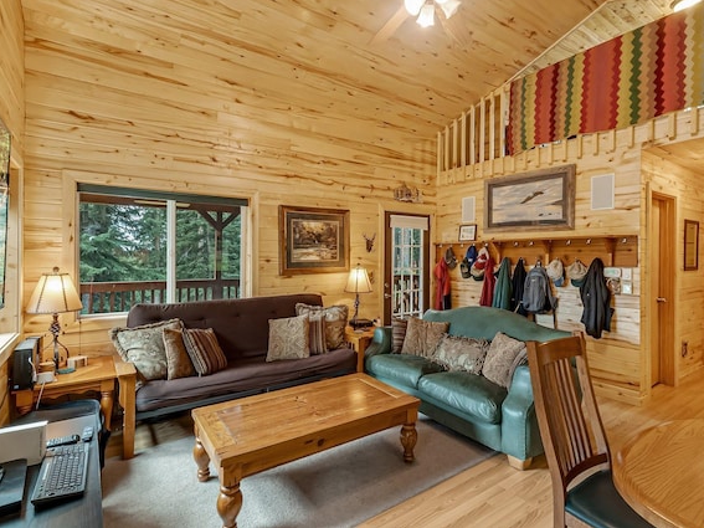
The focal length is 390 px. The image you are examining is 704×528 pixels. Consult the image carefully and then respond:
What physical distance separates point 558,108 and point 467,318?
250 cm

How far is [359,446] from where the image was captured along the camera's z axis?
285 cm

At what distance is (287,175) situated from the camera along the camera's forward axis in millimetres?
4376

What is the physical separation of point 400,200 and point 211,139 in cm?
245

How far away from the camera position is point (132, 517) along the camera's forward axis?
6.88 feet

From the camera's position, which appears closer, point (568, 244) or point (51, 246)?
point (51, 246)

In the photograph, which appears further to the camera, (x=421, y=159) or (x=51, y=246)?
(x=421, y=159)

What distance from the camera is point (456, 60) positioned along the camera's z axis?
14.2 ft

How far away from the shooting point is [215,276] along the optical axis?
4.10 meters

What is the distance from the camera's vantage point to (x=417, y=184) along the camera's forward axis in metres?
5.40

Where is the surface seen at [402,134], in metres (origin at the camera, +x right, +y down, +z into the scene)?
(0.67, -1.70, 5.18)

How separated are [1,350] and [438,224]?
4749mm

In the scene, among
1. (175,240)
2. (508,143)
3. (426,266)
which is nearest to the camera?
(175,240)

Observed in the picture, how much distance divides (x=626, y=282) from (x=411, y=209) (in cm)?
260

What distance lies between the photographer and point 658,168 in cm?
388

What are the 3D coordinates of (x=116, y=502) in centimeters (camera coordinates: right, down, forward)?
(-132, 134, 223)

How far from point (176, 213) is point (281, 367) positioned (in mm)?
1825

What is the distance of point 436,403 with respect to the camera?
10.1 feet

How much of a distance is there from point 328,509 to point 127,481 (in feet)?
4.21

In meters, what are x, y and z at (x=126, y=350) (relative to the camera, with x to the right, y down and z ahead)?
(-1.71, 0.66, 3.01)

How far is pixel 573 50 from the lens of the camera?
14.9 ft

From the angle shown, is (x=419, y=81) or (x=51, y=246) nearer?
(x=51, y=246)

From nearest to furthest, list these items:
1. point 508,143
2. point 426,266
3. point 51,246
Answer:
1. point 51,246
2. point 508,143
3. point 426,266
